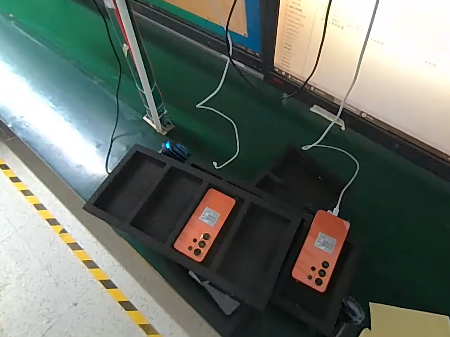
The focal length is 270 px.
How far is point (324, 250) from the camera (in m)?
0.62
